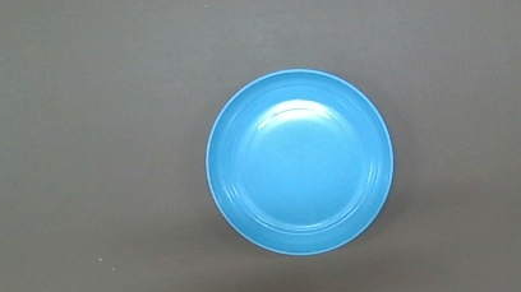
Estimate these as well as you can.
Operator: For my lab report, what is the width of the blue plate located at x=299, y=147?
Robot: about 7.7 in
